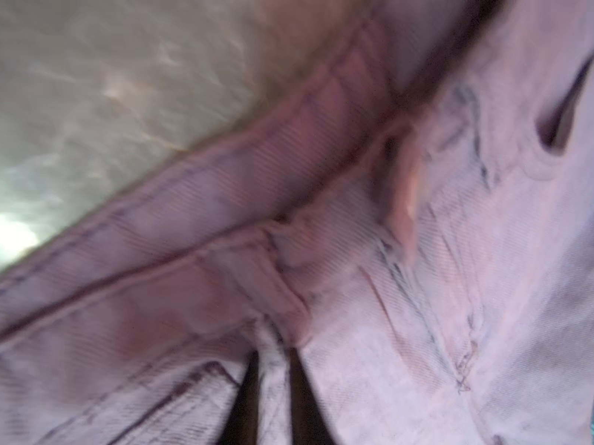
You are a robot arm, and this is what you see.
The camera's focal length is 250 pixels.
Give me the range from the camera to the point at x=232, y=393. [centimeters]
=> 9.2
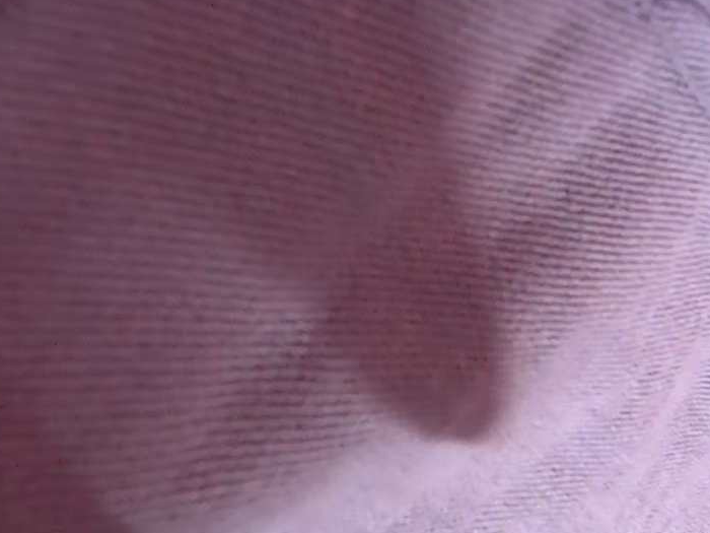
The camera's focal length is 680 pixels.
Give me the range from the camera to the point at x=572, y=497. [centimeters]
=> 13.8
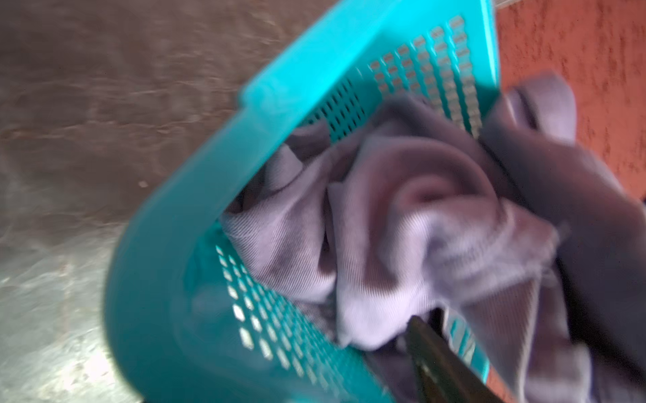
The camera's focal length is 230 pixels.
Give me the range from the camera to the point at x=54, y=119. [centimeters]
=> 10.4
